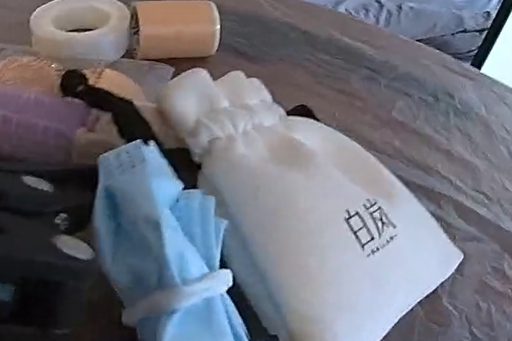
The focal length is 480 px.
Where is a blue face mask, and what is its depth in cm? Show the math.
Location: (156, 231)
Endpoints: (124, 313), (229, 272)
Apparent span = sqrt((229 - 124)^2 + (313 - 272)^2) = 113 px
Actual span ≈ 2.5 cm
Depth = focal length * actual span / apparent span = 480 * 2.5 / 113 = 10.6 cm
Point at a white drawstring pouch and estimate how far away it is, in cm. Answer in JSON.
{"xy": [330, 248], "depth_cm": 12.3}
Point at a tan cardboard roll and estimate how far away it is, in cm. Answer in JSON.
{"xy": [169, 29], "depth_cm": 20.5}
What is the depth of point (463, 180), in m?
0.207
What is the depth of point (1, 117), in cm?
17.1
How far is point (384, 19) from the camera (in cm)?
113.7
